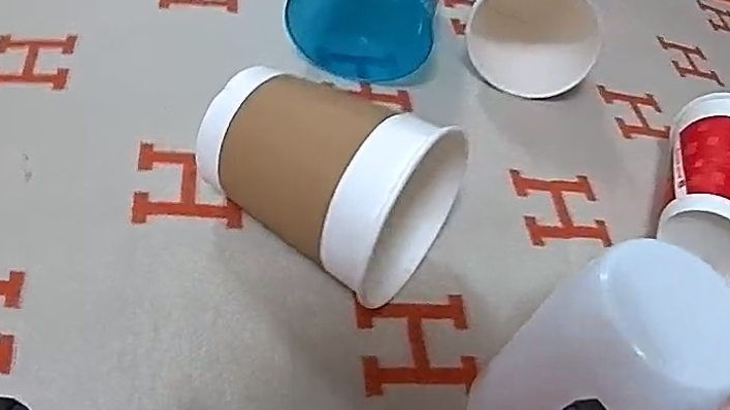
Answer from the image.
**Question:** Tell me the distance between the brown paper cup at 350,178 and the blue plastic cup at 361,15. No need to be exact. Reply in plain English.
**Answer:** The real-world distance between the brown paper cup at 350,178 and the blue plastic cup at 361,15 is approximately 13 centimetres.

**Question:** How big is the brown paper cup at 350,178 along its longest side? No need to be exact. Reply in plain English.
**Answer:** Taking its longest dimension, the brown paper cup at 350,178 measures about 10 centimetres.

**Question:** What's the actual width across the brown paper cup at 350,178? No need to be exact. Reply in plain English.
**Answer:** The brown paper cup at 350,178 is approximately 6 centimetres in width.

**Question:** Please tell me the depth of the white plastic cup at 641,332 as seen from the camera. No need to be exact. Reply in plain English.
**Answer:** The picture puts the white plastic cup at 641,332 at a depth of 14 centimetres.

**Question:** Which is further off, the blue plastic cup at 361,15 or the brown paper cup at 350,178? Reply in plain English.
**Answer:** Comparing the brown paper cup at 350,178 and the blue plastic cup at 361,15, the more distant object is the blue plastic cup.

